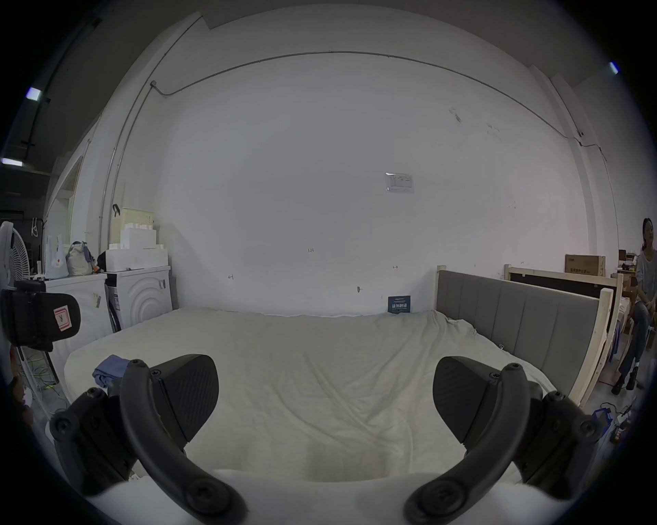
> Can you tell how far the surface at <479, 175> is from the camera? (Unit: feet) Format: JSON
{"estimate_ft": 4.2}
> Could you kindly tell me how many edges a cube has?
A cube has twelve edges.
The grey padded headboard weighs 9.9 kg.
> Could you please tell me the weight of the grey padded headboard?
9.9 kg
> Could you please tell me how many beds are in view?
There is one bed in view.
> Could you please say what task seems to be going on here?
Possibly making a bed or folding cloth
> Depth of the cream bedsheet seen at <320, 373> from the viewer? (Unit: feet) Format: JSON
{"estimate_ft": 2.0}
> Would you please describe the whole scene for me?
A bed with a pale sheet and a grey padded headboard stands against a large, plain wall, with a folded blue cloth on its left side. White appliances with boxes and bags on top are on the left, and a person is at the far right edge. Black gripper parts show in the foreground.
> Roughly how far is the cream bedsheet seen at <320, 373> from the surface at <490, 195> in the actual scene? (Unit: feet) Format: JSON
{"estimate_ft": 6.3}
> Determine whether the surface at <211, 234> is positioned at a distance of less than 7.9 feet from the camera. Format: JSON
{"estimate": true}
